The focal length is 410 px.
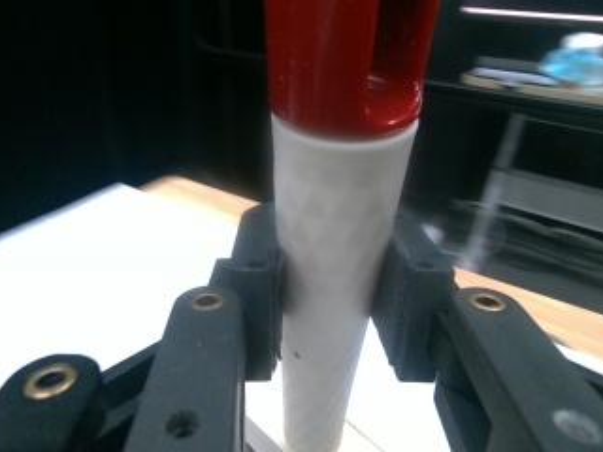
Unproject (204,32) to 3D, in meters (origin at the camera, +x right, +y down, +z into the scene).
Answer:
(-0.305, -0.606, 1.272)

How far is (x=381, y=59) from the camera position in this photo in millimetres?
67

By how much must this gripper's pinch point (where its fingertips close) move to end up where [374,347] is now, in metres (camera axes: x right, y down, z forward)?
(0.055, 0.096, 0.235)

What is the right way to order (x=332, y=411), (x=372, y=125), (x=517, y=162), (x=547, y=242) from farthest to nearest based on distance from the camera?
(x=547, y=242) → (x=517, y=162) → (x=332, y=411) → (x=372, y=125)

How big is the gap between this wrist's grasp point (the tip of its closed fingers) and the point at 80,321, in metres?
0.32

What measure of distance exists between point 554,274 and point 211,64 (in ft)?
4.86

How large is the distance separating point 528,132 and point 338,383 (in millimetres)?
1726

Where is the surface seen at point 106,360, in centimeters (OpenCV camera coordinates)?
(-15.4, 10.6, 31.7)

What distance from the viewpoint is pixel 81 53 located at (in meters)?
1.11

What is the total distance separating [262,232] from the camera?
91mm

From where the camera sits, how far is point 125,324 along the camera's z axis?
35.1cm

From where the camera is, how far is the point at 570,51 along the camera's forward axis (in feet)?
3.52

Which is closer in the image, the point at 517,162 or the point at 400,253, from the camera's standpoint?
the point at 400,253

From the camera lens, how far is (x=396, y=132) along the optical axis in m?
0.07

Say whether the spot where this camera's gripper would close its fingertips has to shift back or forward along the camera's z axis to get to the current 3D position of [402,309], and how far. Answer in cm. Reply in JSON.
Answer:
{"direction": "back", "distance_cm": 3.3}

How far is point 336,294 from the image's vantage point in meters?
0.09

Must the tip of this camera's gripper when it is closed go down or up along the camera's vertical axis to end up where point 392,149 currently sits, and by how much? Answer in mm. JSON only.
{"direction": "up", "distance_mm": 19}

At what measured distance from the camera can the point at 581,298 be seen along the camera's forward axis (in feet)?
4.88

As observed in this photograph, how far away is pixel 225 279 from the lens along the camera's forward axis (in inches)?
3.05

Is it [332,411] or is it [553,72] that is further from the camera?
[553,72]

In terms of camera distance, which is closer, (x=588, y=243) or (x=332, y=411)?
(x=332, y=411)

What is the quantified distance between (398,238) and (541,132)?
1.78 m

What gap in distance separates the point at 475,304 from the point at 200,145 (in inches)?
57.65

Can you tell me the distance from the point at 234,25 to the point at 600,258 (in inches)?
66.55

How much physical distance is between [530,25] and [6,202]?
1.70 m

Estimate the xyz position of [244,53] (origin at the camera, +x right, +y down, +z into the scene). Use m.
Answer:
(-0.178, -0.531, 1.254)

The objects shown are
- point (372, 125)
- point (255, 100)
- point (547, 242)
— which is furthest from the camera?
point (547, 242)
